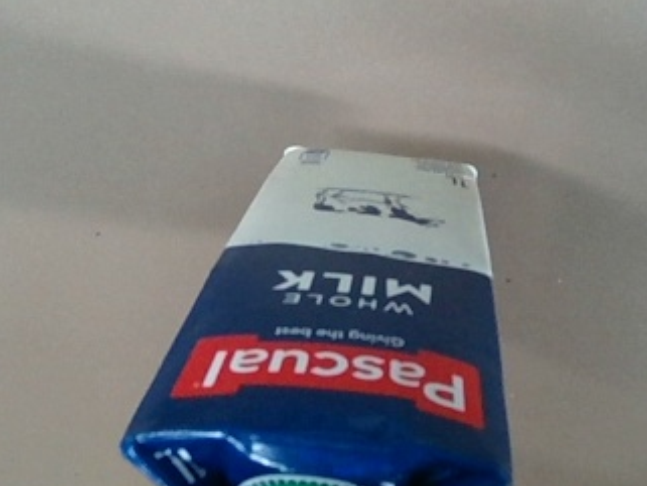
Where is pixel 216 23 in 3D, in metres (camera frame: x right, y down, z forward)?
(-0.050, -0.103, 0.369)

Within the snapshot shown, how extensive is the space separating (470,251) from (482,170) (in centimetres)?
19.1

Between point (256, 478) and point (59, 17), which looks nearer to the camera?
point (256, 478)

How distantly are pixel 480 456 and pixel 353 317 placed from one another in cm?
4.5

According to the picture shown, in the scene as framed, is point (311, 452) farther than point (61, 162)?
No

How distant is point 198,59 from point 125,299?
138 millimetres

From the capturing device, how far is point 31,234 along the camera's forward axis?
0.42 meters

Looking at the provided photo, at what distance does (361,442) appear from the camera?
0.13 m

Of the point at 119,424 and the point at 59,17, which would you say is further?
the point at 119,424

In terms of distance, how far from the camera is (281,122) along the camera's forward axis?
0.38m

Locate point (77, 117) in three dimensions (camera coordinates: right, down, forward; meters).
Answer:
(-0.121, -0.062, 0.392)

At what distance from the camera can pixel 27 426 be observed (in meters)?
0.47

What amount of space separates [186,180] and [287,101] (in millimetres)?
66

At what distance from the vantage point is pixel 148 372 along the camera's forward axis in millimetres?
445

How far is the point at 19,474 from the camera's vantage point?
481 millimetres

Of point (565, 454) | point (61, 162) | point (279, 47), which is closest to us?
point (279, 47)

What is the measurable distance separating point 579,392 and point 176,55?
10.94 inches

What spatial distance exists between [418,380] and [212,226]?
27.5 centimetres

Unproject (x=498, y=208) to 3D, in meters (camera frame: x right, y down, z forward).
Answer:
(0.089, -0.017, 0.390)

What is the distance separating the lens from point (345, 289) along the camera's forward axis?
177mm

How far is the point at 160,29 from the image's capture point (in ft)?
1.22

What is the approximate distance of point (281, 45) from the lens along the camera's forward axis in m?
0.37

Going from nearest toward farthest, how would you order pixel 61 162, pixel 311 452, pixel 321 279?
pixel 311 452
pixel 321 279
pixel 61 162
